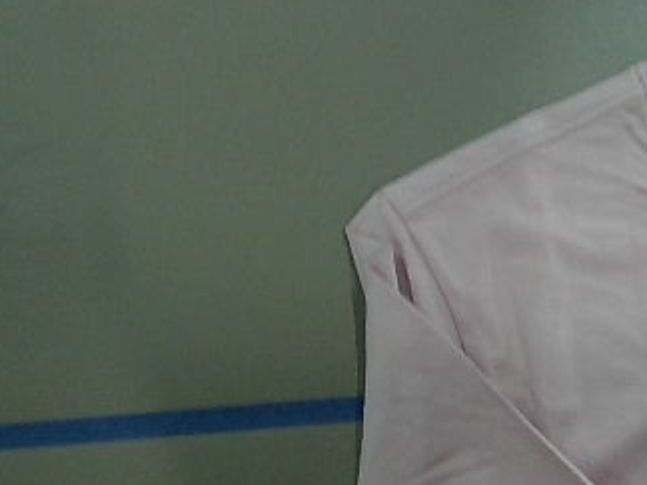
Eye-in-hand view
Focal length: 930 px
Tell me the distance between the camera and the point at [174, 450]. Measure in centimeters. Number only. -> 37.6
Between the point at [368, 376] and the point at [408, 328], how far is it? Measure in centimeters. Number only. -> 2.5
please estimate depth for the point at [118, 398]
Measure in centimeters. Number only. -> 38.2
How far into the scene is the point at [368, 376], counting from the camera? Measure in centimeters. Number only. -> 37.5
Tell me the distance from the viewpoint to the point at [18, 124]. Measure in centimeters. Number only. -> 41.6
Tell me the distance between the point at [118, 398] and the point at [380, 468]. Measure in centimeters. Number only. -> 10.9
What's the camera depth reading for the point at [380, 468]? Measure in centimeters. Number only. -> 36.3
